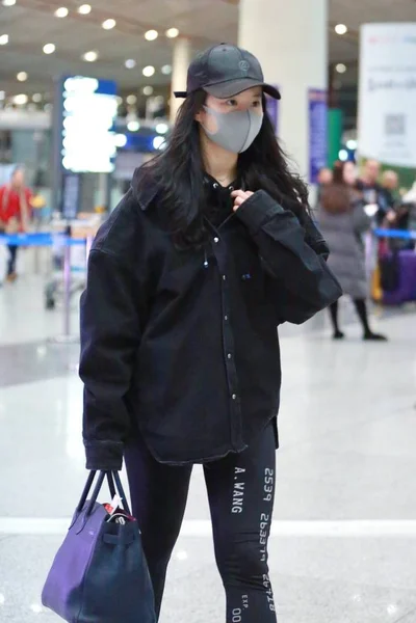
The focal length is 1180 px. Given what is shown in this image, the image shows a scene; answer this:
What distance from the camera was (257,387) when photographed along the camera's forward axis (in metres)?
2.66

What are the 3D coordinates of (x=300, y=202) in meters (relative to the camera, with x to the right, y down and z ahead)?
(0.22, -0.26, 2.80)

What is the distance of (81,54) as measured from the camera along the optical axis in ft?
58.5

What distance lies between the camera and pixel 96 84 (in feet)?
36.9

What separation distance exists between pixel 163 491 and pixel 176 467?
0.07m

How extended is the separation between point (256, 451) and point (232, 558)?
24 cm

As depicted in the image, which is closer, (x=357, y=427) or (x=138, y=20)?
(x=357, y=427)

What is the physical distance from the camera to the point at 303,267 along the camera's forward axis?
8.57ft

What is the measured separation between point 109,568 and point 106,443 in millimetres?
285

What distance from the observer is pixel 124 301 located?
259 centimetres

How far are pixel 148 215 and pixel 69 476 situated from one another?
306 centimetres

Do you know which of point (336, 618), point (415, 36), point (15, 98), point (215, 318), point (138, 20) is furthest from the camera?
point (15, 98)

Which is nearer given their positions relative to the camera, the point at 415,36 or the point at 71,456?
the point at 71,456

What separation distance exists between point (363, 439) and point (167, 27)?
1262cm

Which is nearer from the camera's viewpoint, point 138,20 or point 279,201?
point 279,201

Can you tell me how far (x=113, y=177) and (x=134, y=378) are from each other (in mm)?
22791

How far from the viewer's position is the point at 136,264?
8.56 feet

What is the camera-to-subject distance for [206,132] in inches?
105

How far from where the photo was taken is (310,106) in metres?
16.1

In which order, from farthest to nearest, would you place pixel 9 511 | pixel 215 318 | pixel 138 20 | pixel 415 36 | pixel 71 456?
pixel 138 20
pixel 415 36
pixel 71 456
pixel 9 511
pixel 215 318

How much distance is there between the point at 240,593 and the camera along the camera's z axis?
263 cm

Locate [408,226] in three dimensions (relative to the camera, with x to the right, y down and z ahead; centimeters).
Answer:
(260, -110, 1532)

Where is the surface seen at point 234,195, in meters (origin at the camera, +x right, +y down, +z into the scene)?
(0.06, -0.26, 2.65)
